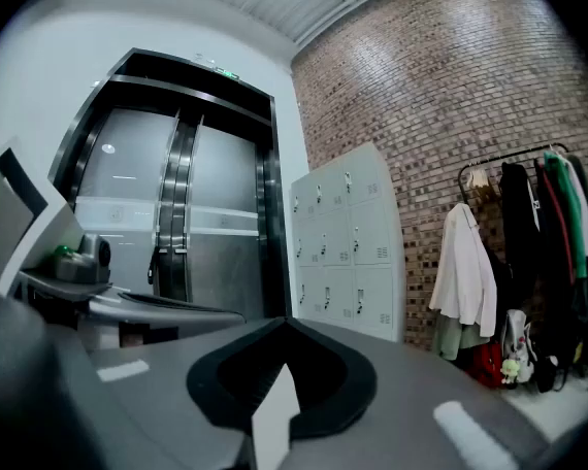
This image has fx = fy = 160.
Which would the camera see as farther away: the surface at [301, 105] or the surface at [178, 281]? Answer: The surface at [301, 105]
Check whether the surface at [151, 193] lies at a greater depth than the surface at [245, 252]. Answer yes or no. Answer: No
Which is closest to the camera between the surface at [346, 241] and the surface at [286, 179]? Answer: The surface at [346, 241]
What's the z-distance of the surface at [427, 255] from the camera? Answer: Roughly 102.3 centimeters
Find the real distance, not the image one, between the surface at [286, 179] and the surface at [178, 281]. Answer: Roughly 139.7 centimeters
